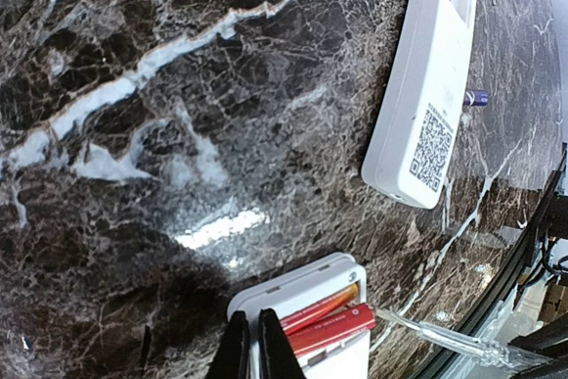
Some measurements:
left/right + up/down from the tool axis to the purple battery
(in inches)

Shift 5.1 inches to the right and 1.8 inches up.

